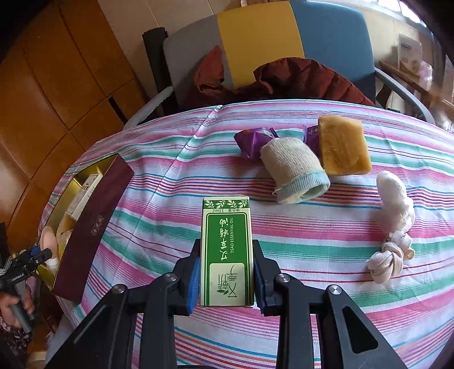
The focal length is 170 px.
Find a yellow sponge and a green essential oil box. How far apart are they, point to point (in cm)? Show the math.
Yellow sponge: pixel (343, 148), depth ≈ 14.4 cm
Green essential oil box: pixel (227, 253), depth ≈ 9.6 cm
Difference across the image ≈ 14.6 cm
Depth difference = 14.4 - 9.6 = 4.8 cm
Straight-line distance = √(difference across the image² + depth difference²) = √(14.6² + 4.8²) = 15.4 cm
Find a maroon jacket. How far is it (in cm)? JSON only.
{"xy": [297, 79], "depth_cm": 38.2}
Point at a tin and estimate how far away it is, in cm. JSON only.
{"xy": [93, 227], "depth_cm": 21.1}
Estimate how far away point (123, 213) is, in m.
0.234
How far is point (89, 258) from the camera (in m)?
0.195
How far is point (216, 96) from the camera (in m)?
0.559
